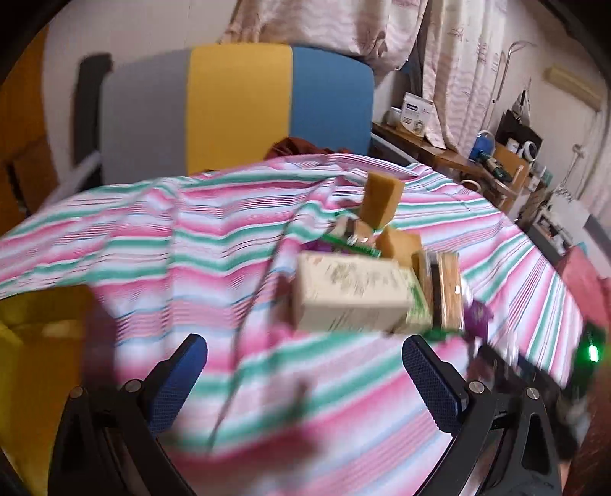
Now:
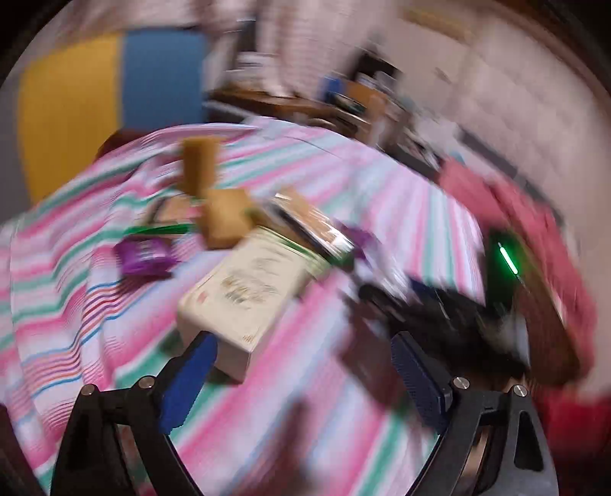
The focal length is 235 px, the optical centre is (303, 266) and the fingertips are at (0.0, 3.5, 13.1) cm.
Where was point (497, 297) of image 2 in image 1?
[577, 382]
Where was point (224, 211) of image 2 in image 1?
[398, 248]
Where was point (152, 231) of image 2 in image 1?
[348, 245]
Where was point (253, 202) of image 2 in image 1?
[421, 249]
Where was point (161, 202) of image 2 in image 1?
[351, 222]
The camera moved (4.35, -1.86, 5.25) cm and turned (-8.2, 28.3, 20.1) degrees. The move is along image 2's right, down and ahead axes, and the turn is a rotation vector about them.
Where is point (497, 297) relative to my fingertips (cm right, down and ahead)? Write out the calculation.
Same point in image 1: (577, 382)
Lens distortion: too large to triangulate
Estimated depth ≈ 11.8 cm
Right of the camera ≈ 13.2 cm
Down from the camera ≈ 2.1 cm
Offset = (right, down, depth) - fingertips = (13.2, 2.1, 11.8) - (0.0, 3.5, 13.1) = (13.2, -1.4, -1.3) cm
Between the fingers? no
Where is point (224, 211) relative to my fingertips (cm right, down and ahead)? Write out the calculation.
Same point in image 1: (398, 248)
Lens distortion: too large to triangulate
Estimated depth ≈ 23.0 cm
Right of the camera ≈ -8.2 cm
Down from the camera ≈ -5.8 cm
Offset = (right, down, depth) - fingertips = (-8.2, -5.8, 23.0) - (0.0, 3.5, 13.1) = (-8.2, -9.3, 9.9) cm
Between the fingers? no
